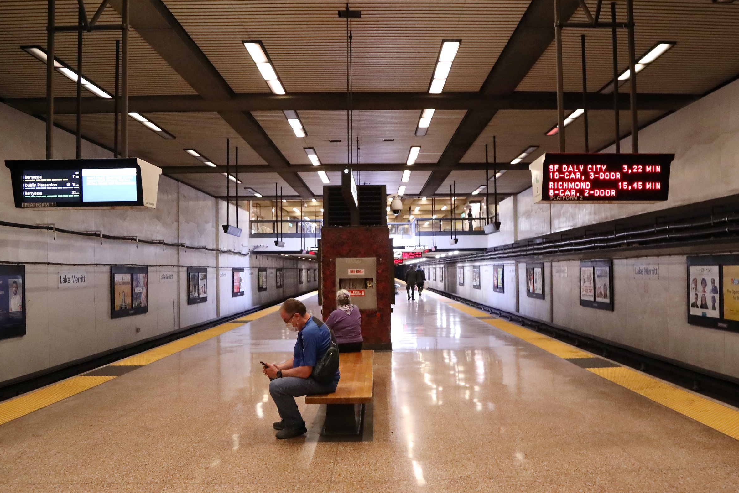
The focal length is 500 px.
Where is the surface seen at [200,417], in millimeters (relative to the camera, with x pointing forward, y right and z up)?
(5391, -1786, -1829)

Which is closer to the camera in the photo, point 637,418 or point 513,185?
point 637,418

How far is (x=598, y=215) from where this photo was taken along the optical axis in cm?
1027

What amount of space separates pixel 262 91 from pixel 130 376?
475 centimetres

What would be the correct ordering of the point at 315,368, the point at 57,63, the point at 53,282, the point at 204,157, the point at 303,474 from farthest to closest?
the point at 204,157 → the point at 53,282 → the point at 57,63 → the point at 315,368 → the point at 303,474

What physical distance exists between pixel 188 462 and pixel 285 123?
660 centimetres

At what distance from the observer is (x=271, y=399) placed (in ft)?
20.1

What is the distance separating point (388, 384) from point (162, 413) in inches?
110

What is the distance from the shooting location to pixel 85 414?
5729mm

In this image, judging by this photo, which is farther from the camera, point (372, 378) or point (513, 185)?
point (513, 185)

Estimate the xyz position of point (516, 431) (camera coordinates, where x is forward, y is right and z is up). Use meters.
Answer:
(4.65, 1.42, -1.78)

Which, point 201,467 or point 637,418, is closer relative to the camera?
point 201,467

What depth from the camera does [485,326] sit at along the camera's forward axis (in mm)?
13584

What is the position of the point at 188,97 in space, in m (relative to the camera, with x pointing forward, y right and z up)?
(7.99, -2.77, 2.29)

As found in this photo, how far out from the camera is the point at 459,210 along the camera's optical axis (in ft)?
111

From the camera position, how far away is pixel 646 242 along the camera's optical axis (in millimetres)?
8189

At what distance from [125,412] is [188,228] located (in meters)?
9.30

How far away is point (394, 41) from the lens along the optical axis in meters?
6.10

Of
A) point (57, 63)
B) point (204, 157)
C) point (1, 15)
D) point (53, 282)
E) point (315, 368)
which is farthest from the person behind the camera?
point (204, 157)

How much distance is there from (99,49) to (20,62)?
116 cm

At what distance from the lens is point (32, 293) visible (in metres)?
7.99

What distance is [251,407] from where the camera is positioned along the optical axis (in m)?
5.72

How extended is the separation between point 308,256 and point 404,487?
2827 cm
